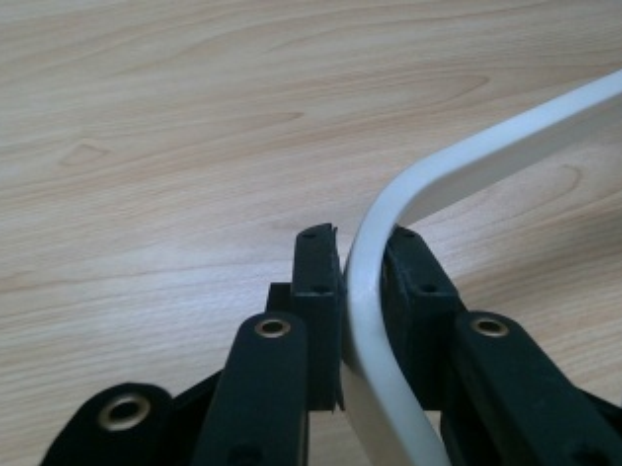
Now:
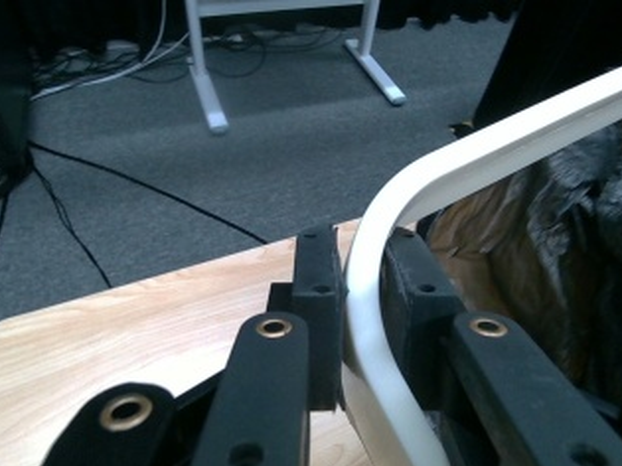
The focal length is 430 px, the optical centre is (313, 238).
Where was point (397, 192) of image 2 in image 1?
moved
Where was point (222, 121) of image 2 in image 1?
out of view
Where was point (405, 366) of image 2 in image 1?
on the gripper
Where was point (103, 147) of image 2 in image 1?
out of view
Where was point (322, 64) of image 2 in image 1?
out of view
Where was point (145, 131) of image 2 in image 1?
out of view
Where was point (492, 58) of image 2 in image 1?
out of view
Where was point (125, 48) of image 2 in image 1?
out of view
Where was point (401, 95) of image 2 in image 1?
out of view
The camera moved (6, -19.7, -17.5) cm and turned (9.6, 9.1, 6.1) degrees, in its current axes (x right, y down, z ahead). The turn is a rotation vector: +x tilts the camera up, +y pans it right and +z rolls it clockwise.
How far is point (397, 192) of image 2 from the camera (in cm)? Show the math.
Match in image 1: it moved, so can't triangulate
Estimated depth ≈ 10.8 cm
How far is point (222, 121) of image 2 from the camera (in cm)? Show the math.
Match in image 1: out of view, so can't triangulate
Estimated depth ≈ 156.8 cm
